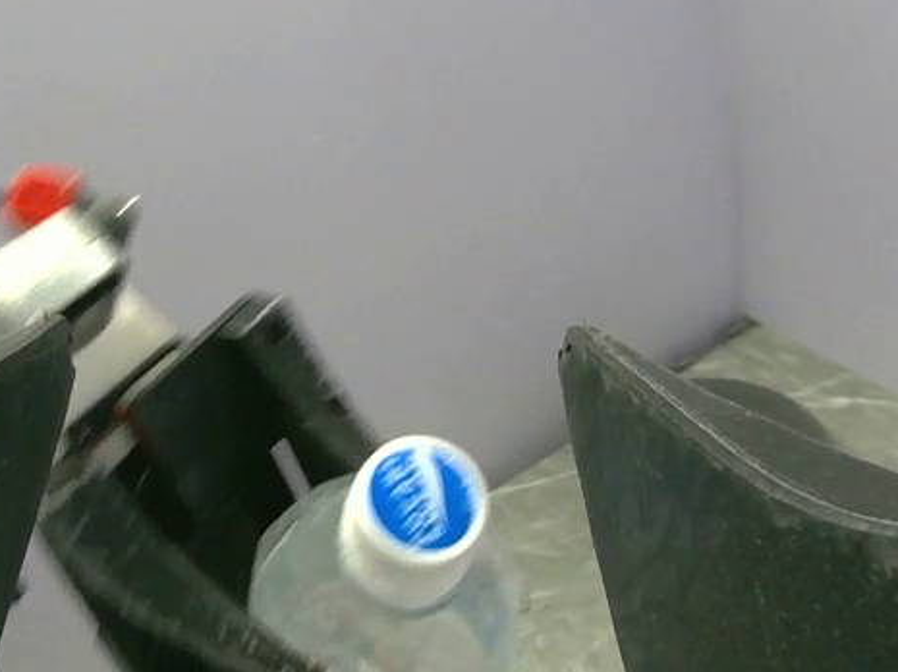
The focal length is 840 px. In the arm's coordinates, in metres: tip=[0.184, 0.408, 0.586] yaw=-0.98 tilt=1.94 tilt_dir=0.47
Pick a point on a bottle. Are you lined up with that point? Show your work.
Bottle: pixel (387, 588)
Going straight down, the gripper lands at: (409, 576)
Error right in the picture ~ -0.008 m
Error up in the picture ~ 0.009 m
Picture right, in the arm's axes = (cos(yaw), sin(yaw)) = (cos(-0.98), sin(-0.98)) = (0.557, -0.830)
Picture up, in the arm's axes = (-sin(yaw), cos(yaw)) = (0.830, 0.557)
Move = error right * picture right + error up * picture up = -0.008 * (0.557, -0.830) + 0.009 * (0.830, 0.557) = (0.003, 0.012) m
New position = tip + move = (0.184, 0.408) + (0.003, 0.012) = (0.187, 0.420) m
Length of the move = sqrt(0.003**2 + 0.012**2) = 0.012 m
Lined up (within 0.02 m)? 0.012 < 0.02, so yes
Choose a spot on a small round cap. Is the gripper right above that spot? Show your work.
Small round cap: pixel (416, 501)
Going straight down, the gripper lands at: (409, 576)
Error right in the picture ~ 0.004 m
Error up in the picture ~ 0.015 m
Picture right, in the arm's axes = (cos(yaw), sin(yaw)) = (cos(-0.98), sin(-0.98)) = (0.557, -0.830)
Picture up, in the arm's axes = (-sin(yaw), cos(yaw)) = (0.830, 0.557)
Move = error right * picture right + error up * picture up = 0.004 * (0.557, -0.830) + 0.015 * (0.830, 0.557) = (0.015, 0.005) m
New position = tip + move = (0.184, 0.408) + (0.015, 0.005) = (0.199, 0.413) m
Length of the move = sqrt(0.015**2 + 0.005**2) = 0.016 m
Lined up (within 0.02 m)? 0.016 < 0.02, so yes
